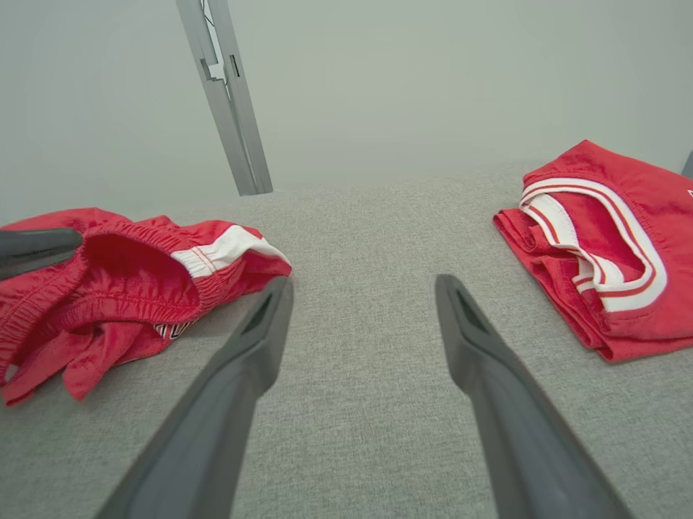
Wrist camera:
how far past the spot at pixel x=583, y=469 is the spot at pixel x=367, y=386, depth-wise
[A] 1.9 inches
[B] 1.0 inches
[C] 6.1 inches
[D] 3.4 inches
Answer: [C]
Would you say the spot at pixel x=116, y=299 sits under 20 inches away from the camera?
[A] Yes
[B] No
Answer: [A]
Give the depth of the spot at pixel x=326, y=308 relative to the camera.
[A] 2.3 inches
[B] 10.3 inches
[C] 4.9 inches
[D] 21.8 inches
Answer: [B]
